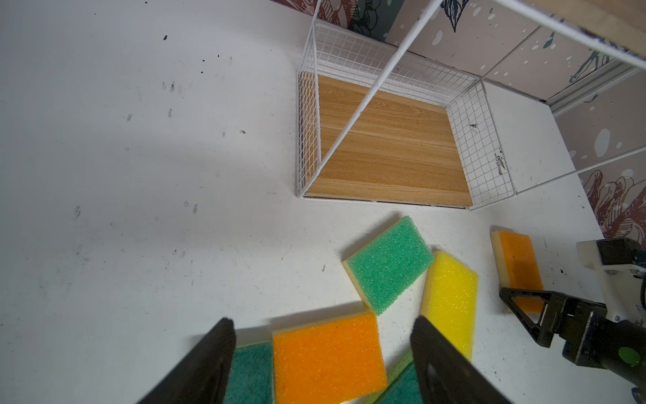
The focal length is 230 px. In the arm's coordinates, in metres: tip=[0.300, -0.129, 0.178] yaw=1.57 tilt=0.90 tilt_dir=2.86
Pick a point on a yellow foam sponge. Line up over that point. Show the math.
Yellow foam sponge: pixel (449, 296)
Spot straight below the gripper: (265, 309)
Error right in the picture ≈ 0.235 m
Error up in the picture ≈ 0.010 m
Picture right, in the arm's axes = (cos(yaw), sin(yaw)) = (cos(1.57), sin(1.57)) = (0.001, 1.000)
Picture up, in the arm's axes = (-sin(yaw), cos(yaw)) = (-1.000, 0.001)
Move = error right × picture right + error up × picture up = 0.235 × (0.001, 1.000) + 0.010 × (-1.000, 0.001) = (-0.010, 0.235) m
Goal = tip + move = (0.300, -0.129) + (-0.010, 0.235) = (0.290, 0.106) m
Distance to move = √((-0.010)² + 0.235²) = 0.235 m
Lined up to begin with (within 0.02 m)? 0.235 ≥ 0.02, so no
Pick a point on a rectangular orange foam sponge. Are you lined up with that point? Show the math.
Rectangular orange foam sponge: pixel (328, 359)
Spot straight below the gripper: (265, 309)
Error right in the picture ≈ 0.064 m
Error up in the picture ≈ -0.044 m
Picture right, in the arm's axes = (cos(yaw), sin(yaw)) = (cos(1.57), sin(1.57)) = (0.001, 1.000)
Picture up, in the arm's axes = (-sin(yaw), cos(yaw)) = (-1.000, 0.001)
Move = error right × picture right + error up × picture up = 0.064 × (0.001, 1.000) + (-0.044) × (-1.000, 0.001) = (0.044, 0.064) m
Goal = tip + move = (0.300, -0.129) + (0.044, 0.064) = (0.344, -0.065) m
Distance to move = √(0.044² + 0.064²) = 0.078 m
Lined up (within 0.02 m)? 0.078 ≥ 0.02, so no
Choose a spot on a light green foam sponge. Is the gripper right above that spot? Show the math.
Light green foam sponge: pixel (384, 268)
Spot straight below the gripper: (265, 309)
Error right in the picture ≈ 0.139 m
Error up in the picture ≈ 0.041 m
Picture right, in the arm's axes = (cos(yaw), sin(yaw)) = (cos(1.57), sin(1.57)) = (0.001, 1.000)
Picture up, in the arm's axes = (-sin(yaw), cos(yaw)) = (-1.000, 0.001)
Move = error right × picture right + error up × picture up = 0.139 × (0.001, 1.000) + 0.041 × (-1.000, 0.001) = (-0.041, 0.139) m
Goal = tip + move = (0.300, -0.129) + (-0.041, 0.139) = (0.259, 0.010) m
Distance to move = √((-0.041)² + 0.139²) = 0.145 m
Lined up (within 0.02 m)? 0.145 ≥ 0.02, so no
